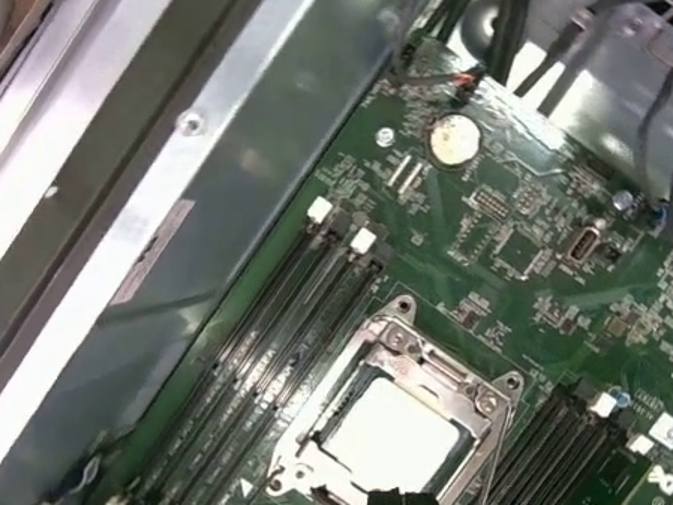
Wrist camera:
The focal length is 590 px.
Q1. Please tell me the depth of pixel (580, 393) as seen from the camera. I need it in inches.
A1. 9.0 in

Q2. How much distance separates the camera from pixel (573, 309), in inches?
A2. 9.7 in

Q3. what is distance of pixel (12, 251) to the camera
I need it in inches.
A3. 4.1 in

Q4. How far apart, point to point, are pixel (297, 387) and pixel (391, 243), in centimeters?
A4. 7.3 cm

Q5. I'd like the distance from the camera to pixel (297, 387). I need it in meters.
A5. 0.251 m

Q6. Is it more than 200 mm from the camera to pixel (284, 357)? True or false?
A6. true

